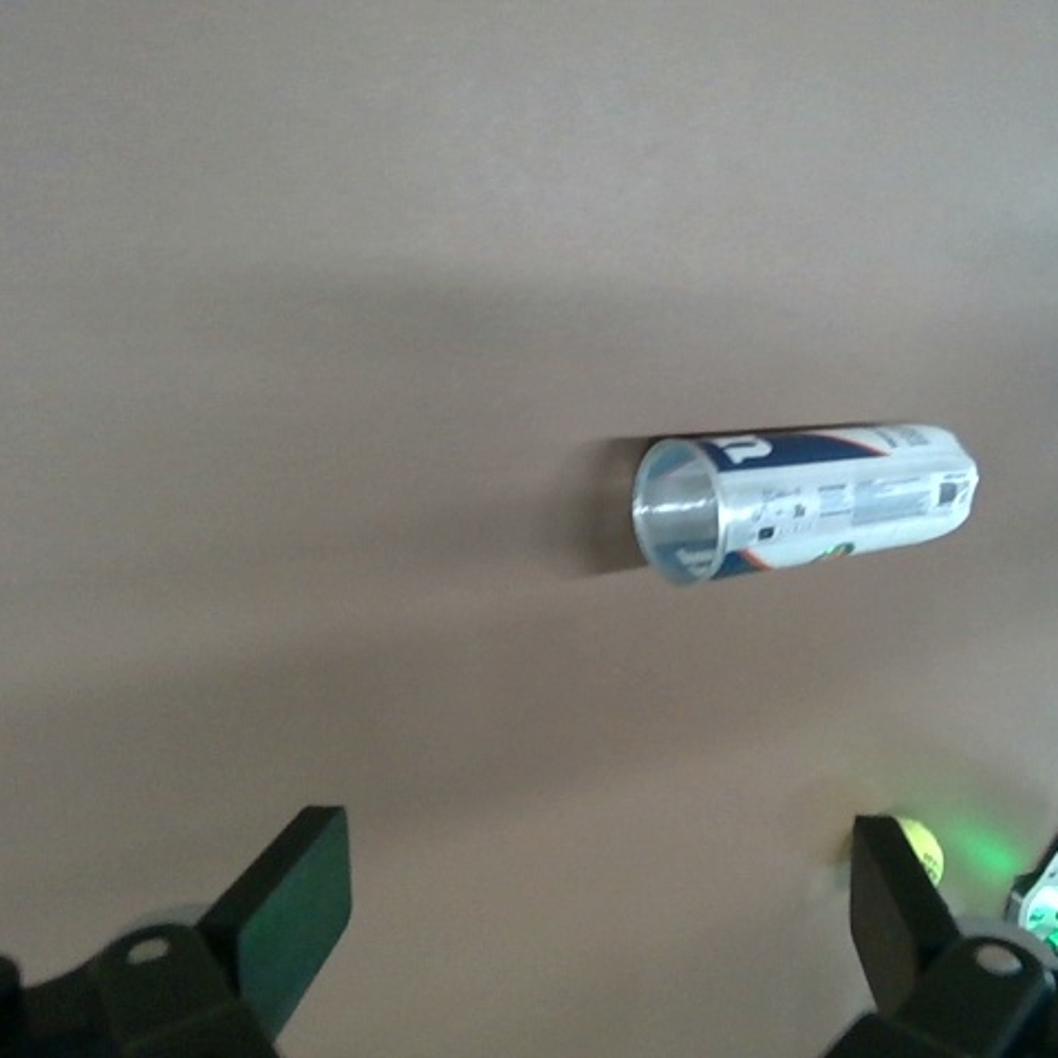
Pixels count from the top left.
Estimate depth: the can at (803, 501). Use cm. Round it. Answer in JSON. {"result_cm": 44}
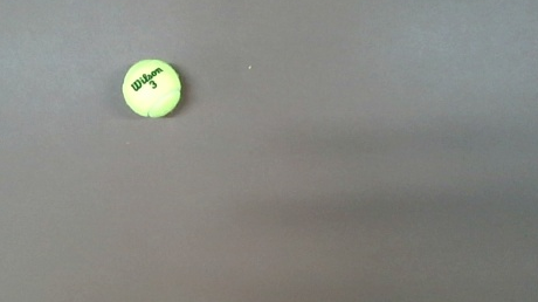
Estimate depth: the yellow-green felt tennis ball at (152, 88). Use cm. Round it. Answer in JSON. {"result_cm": 51}
